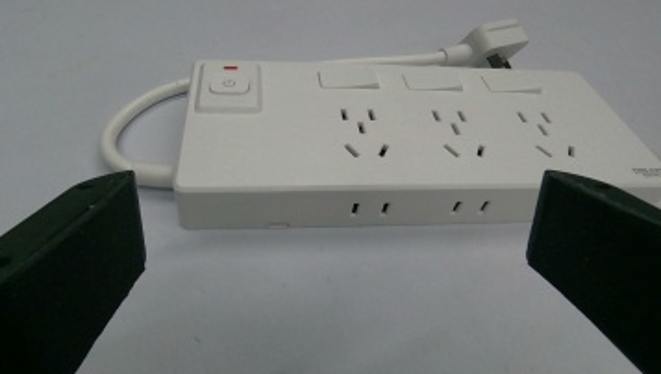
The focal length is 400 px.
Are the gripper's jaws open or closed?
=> The gripper's jaws are open, with a wide gap between them.
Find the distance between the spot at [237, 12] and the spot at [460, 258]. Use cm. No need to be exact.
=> 23 cm
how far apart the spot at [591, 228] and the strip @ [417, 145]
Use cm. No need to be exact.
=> 10 cm
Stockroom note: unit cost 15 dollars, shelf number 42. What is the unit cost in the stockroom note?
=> The unit cost is 15 dollars.
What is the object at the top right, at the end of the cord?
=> It is a white power plug with metal prongs.
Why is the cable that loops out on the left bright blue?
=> The cable on the left isn't blue; it's white.
